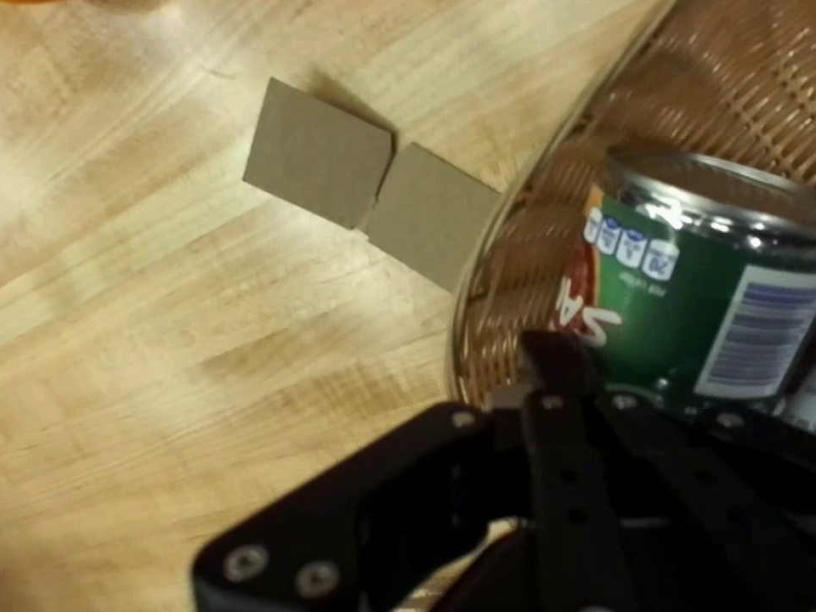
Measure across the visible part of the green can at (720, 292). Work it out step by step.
Physical size ≈ 6.0 cm
Edges: (584, 243), (814, 327)
Size in the image = sqrt((814 - 584)^2 + (327 - 243)^2) = 245 px
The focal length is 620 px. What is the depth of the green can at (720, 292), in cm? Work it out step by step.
Depth = focal length * physical size / size in the image = 620 * 6.0 / 245 = 15.2 cm
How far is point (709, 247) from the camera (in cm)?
14.1
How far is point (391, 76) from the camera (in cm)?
22.3
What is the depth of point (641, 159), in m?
0.164
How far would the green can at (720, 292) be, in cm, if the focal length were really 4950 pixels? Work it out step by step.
Depth = focal length * physical size / size in the image = 4950 * 6.0 / 245 = 121.2 cm
